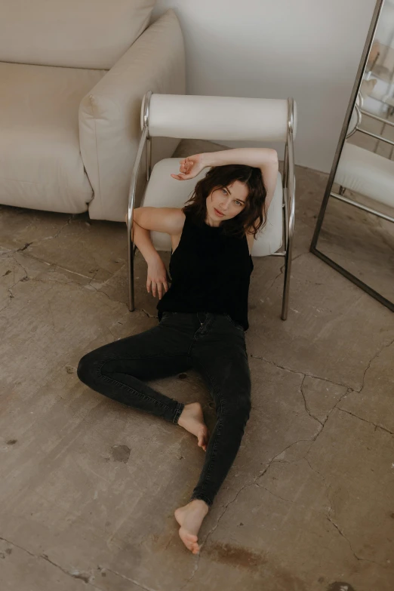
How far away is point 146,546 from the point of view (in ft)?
4.93

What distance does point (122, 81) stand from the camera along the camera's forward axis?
84.1 inches

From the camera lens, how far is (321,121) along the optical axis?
2.72m

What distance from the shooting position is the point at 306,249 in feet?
8.05

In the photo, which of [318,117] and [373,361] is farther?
[318,117]

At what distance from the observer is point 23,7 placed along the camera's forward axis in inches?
98.6

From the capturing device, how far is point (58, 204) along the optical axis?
7.71 feet

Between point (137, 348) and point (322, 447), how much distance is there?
2.10ft

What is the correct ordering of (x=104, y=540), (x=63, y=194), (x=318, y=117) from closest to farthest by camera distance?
(x=104, y=540) < (x=63, y=194) < (x=318, y=117)

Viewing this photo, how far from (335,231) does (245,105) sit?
658 mm

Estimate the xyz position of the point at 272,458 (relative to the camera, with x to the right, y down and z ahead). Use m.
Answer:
(0.22, 0.48, 1.71)

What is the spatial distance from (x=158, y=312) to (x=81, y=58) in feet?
4.26

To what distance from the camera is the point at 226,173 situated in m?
1.79

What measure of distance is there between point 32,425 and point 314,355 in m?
0.96

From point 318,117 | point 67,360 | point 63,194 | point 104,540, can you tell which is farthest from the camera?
point 318,117

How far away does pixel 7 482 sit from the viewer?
1.62 metres

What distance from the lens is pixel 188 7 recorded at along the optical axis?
2.66 metres

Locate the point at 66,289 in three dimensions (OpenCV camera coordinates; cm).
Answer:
(-49, -2, 220)

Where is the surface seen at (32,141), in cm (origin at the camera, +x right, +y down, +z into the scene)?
(-62, -58, 219)

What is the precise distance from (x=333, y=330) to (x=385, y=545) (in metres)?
0.78

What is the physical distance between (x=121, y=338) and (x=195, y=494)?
2.16 ft

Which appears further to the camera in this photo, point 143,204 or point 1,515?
point 143,204

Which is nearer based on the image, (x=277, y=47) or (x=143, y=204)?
(x=143, y=204)
